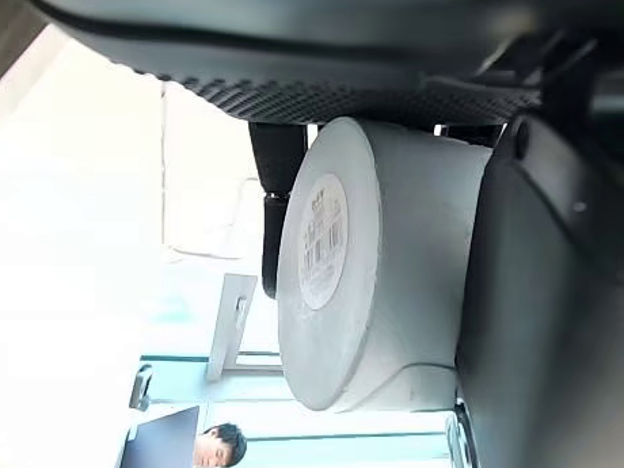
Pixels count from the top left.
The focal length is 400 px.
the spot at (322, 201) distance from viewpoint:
8.9 cm
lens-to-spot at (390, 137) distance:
7.6 cm
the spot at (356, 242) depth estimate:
7.2 cm
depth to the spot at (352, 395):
6.9 cm
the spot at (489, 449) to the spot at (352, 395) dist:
2.3 cm
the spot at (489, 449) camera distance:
5.7 cm
